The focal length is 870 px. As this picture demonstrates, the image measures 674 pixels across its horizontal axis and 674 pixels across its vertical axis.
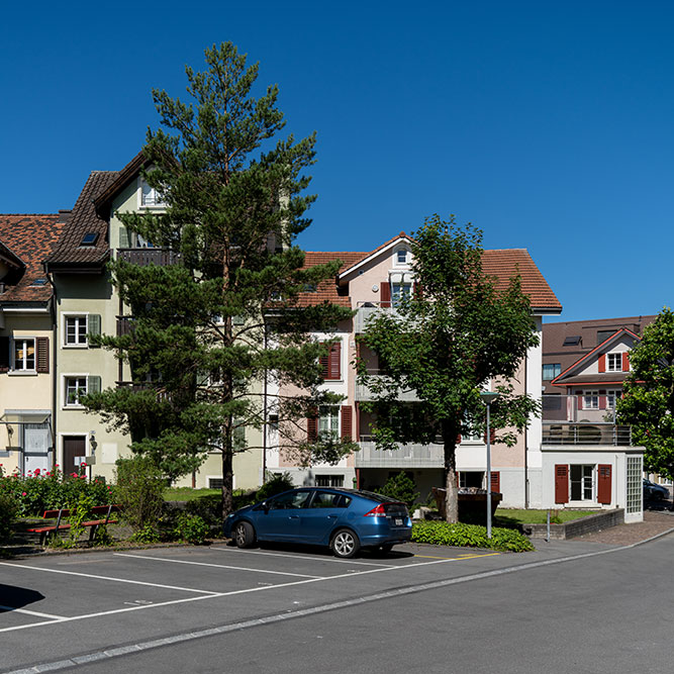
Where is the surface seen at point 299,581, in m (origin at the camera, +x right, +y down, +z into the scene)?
(-0.67, 4.38, 15.52)

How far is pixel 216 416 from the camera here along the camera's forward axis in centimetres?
2283

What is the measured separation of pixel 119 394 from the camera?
76.7 ft

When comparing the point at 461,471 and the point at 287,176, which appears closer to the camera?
the point at 287,176

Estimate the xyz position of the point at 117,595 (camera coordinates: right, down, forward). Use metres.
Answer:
(-3.41, 4.02, 13.47)

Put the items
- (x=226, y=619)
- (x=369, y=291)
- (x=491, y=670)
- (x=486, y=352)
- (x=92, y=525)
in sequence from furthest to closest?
(x=369, y=291)
(x=486, y=352)
(x=92, y=525)
(x=226, y=619)
(x=491, y=670)

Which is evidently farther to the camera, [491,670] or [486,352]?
[486,352]

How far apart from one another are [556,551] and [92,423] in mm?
21274

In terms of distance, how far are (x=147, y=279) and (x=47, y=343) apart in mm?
15077

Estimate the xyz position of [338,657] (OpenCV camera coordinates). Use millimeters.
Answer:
(11, 3515, 9500)

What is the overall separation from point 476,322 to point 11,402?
70.8 ft

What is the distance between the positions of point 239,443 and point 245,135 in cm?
900

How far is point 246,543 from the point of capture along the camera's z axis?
20.8m

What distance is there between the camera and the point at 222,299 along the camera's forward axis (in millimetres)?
24156

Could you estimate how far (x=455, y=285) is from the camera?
24891 millimetres

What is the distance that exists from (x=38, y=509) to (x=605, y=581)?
642 inches

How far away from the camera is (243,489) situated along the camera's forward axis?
120 feet

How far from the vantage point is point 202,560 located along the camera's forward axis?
18.5m

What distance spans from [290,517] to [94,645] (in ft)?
33.8

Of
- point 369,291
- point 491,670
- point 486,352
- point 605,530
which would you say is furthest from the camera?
point 369,291

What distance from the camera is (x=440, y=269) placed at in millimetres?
24875

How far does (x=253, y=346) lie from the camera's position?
24.4 meters

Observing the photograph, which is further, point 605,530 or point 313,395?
point 605,530
